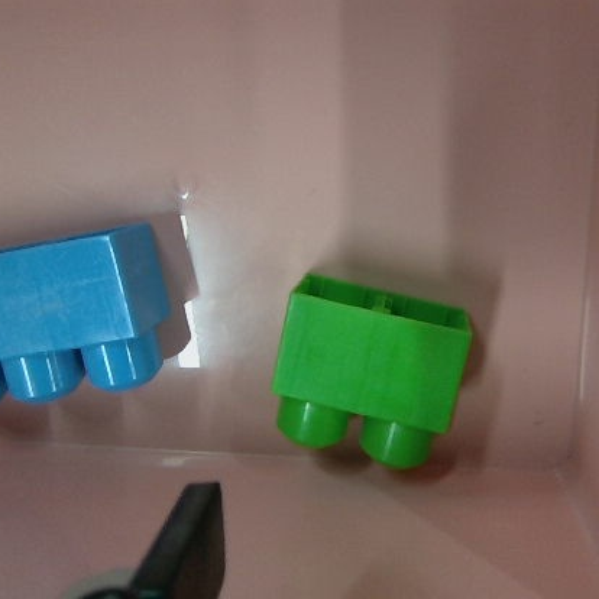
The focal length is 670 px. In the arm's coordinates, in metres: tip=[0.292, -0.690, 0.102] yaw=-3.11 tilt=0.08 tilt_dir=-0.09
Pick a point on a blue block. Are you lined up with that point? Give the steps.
Blue block: at (18, 320)
Where the gripper would land: (426, 405)
Gap right in the image ≈ -0.142 m
Gap up in the image ≈ 0.032 m
Image right, in the arm's axes = (cos(yaw), sin(yaw)) = (cos(-3.11), sin(-3.11)) = (-1.000, -0.032)
Image up, in the arm's axes = (-sin(yaw), cos(yaw)) = (0.032, -1.000)
Move = gap right * image right + gap up * image up = -0.142 * (-1.000, -0.032) + 0.032 * (0.032, -1.000) = (0.143, -0.027) m
Target = tip + move = (0.292, -0.690) + (0.143, -0.027) = (0.435, -0.717) m
Distance to move = sqrt(0.143^2 + (-0.027)^2) = 0.146 m
Lined up (within 0.02 m)? 0.146 >= 0.02, so no
